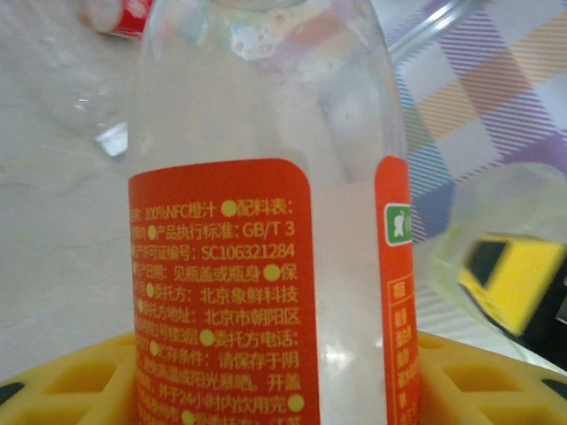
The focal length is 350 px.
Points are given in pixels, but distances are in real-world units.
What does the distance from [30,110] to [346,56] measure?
329mm

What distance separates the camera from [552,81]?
573 millimetres

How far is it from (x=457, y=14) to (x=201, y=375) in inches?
31.18

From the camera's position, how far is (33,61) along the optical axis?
0.309m

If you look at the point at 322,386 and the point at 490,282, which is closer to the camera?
the point at 322,386

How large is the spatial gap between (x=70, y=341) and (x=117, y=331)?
34 millimetres

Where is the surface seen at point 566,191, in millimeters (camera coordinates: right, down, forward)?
(294, -22, 351)

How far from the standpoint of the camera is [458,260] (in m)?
0.381

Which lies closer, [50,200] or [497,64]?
[50,200]

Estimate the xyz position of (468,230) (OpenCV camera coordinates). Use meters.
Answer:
(0.221, 0.020, 0.403)

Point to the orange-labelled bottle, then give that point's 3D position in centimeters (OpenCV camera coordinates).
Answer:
(266, 266), at (-0.2, 0.7, 4.5)

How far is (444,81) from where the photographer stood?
677mm

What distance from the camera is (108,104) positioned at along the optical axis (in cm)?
34.5

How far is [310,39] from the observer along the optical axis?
51 mm

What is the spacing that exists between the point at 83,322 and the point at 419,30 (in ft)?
2.420

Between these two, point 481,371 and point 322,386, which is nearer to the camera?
point 322,386

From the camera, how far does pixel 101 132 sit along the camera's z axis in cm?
31.0

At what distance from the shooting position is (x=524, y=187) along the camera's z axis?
1.263 feet
